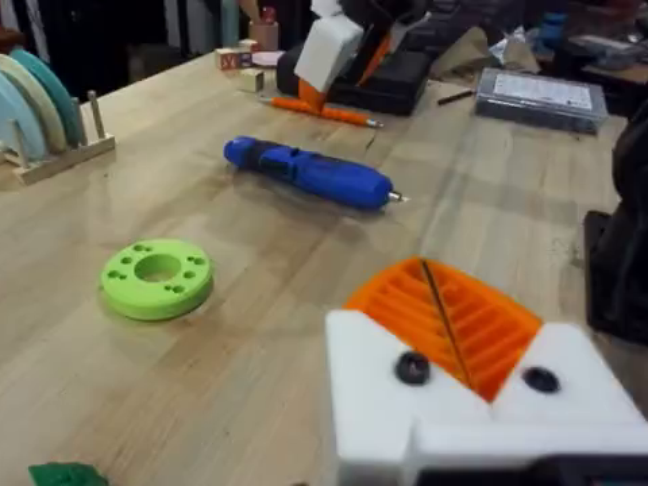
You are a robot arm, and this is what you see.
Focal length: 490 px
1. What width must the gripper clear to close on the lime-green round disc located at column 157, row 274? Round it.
Around 9 cm across.
